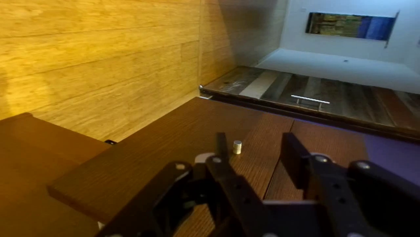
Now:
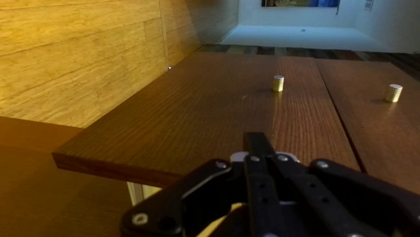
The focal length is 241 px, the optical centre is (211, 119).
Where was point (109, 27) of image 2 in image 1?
[148, 48]
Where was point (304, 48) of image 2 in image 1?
[340, 81]
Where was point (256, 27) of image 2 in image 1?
[296, 52]
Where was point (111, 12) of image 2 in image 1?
[152, 35]
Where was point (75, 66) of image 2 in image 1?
[113, 81]
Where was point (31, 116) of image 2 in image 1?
[68, 120]
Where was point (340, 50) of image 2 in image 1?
[381, 87]
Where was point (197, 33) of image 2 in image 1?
[233, 55]
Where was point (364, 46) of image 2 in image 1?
[409, 86]
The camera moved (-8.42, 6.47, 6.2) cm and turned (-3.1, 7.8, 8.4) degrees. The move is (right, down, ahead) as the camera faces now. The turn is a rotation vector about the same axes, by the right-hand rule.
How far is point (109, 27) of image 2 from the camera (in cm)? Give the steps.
Same point in image 1: (148, 48)
Lens distortion: small
Without the rotation = (148, 48) rotated by (3.1, -7.8, -8.4) degrees = (98, 43)
Parallax in y = 43 - 27 = 16 px
Pixels from centre = 43 - 119 = -76 px
Depth = (focal length * move down - pixels from centre * move ahead) / parallax = (241 * 6.47 - (-76) * 6.2) / 16 = (1559.27 - (-471.2)) / 16 = 2030.47 / 16 = 126.9 cm
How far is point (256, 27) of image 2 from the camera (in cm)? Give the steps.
Same point in image 1: (296, 52)
Lens distortion: small
Without the rotation = (296, 52) rotated by (3.1, -7.8, -8.4) degrees = (251, 31)
Parallax in x = 251 - 256 = -5 px, too small to triangulate
Depth ≈ 464.5 cm
